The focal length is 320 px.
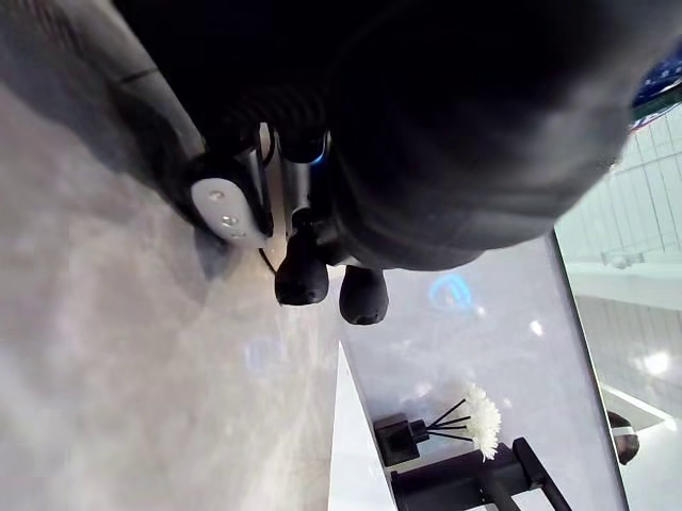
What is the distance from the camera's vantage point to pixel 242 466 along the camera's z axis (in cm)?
9.8

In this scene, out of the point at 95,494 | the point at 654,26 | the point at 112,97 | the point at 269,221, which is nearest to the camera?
the point at 654,26

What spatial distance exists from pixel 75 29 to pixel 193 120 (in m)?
0.028

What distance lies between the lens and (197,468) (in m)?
0.080

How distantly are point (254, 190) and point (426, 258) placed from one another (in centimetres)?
5.7

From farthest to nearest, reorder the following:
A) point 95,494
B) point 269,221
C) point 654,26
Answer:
1. point 269,221
2. point 95,494
3. point 654,26

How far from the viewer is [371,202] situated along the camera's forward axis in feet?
0.210

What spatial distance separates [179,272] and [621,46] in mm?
103

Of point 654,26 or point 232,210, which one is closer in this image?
point 654,26

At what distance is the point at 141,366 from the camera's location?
2.86 inches

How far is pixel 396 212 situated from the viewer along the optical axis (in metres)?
0.063

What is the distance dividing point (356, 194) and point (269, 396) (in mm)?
95

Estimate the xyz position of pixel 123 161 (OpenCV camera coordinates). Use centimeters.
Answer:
(-5.6, -2.6, 7.9)

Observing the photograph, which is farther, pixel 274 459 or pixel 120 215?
pixel 274 459

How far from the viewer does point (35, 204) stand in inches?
2.20

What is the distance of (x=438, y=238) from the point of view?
0.067 m

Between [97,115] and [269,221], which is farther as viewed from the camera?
[269,221]

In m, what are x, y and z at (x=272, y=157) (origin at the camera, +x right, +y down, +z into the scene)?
(-0.035, -0.050, 0.143)

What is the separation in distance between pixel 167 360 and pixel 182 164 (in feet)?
0.203

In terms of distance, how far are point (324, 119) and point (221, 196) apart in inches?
1.52

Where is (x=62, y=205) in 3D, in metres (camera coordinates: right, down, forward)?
(-0.055, -0.012, 0.061)

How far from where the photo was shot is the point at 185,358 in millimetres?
84

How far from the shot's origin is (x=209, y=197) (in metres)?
0.093
